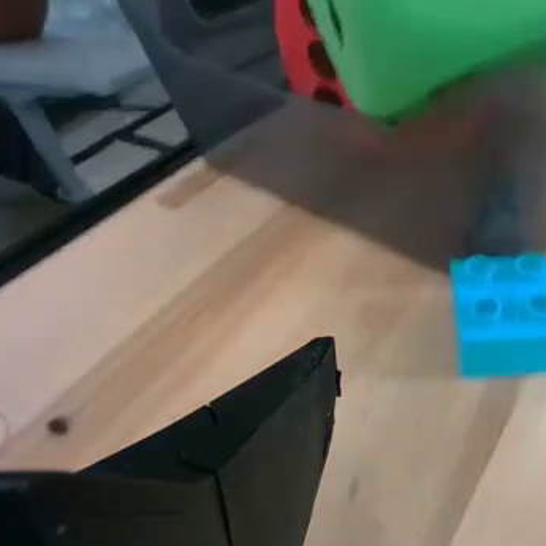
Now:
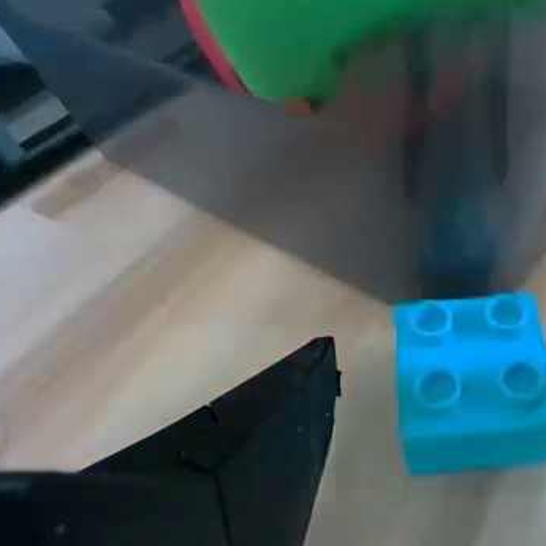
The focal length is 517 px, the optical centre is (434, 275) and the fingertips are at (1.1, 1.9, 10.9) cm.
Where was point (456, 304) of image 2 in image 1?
[495, 260]
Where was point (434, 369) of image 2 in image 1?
[482, 298]
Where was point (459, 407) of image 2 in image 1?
[500, 321]
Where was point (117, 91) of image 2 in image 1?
[232, 109]
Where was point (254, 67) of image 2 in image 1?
[374, 95]
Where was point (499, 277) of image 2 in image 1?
[523, 248]
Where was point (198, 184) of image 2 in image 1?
[293, 181]
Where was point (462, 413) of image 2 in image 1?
[502, 324]
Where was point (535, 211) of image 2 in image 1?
out of view
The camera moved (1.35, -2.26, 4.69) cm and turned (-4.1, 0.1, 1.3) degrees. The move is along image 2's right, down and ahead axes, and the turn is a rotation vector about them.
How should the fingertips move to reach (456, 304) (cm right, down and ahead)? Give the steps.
Same point in image 1: (495, 260)
Lens distortion: small
Corrected for the turn = (495, 260) rotated by (4.1, -0.1, -1.3) degrees = (494, 221)
Parallax in y = 221 - 304 = -83 px
Pixels from centre = 221 - 275 = -54 px
Depth = (focal length × move down - pixels from centre × move ahead) / parallax = (517 × (-2.26) - (-54) × 4.69) / (-83) = (-1168.42 - (-253.26)) / (-83) = -915.16 / (-83) = 11.0 cm
Right of the camera = (x - centre x) × depth / focal length = (456 - 434) × 11.0 / 517 = 0.5 cm
Down from the camera = (y - centre y) × depth / focal length = (304 - 275) × 11.0 / 517 = 0.6 cm
Offset = (right, down, depth) - fingertips = (0.5, 0.6, 11.0) - (1.1, 1.9, 10.9) = (-0.6, -1.3, 0.1) cm
Between the fingers? maybe
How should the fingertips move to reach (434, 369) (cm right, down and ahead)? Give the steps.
Same point in image 1: (482, 298)
Lens distortion: small
Corrected for the turn = (482, 298) rotated by (4.1, -0.1, -1.3) degrees = (481, 260)
Parallax in y = 260 - 369 = -109 px
Pixels from centre = 260 - 275 = -15 px
Depth = (focal length × move down - pixels from centre × move ahead) / parallax = (517 × (-2.26) - (-15) × 4.69) / (-109) = (-1168.42 - (-70.35)) / (-109) = -1098.07 / (-109) = 10.1 cm
Right of the camera = (x - centre x) × depth / focal length = (434 - 434) × 10.1 / 517 = 0.0 cm
Down from the camera = (y - centre y) × depth / focal length = (369 - 275) × 10.1 / 517 = 1.8 cm
Offset = (right, down, depth) - fingertips = (0.0, 1.8, 10.1) - (1.1, 1.9, 10.9) = (-1.1, -0.1, -0.8) cm
Between the fingers? yes
